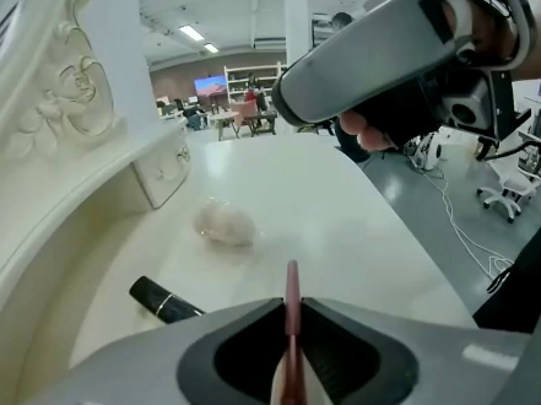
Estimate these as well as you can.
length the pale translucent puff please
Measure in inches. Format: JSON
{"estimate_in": 2.2}
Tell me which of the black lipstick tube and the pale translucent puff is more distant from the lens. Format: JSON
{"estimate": "pale translucent puff"}
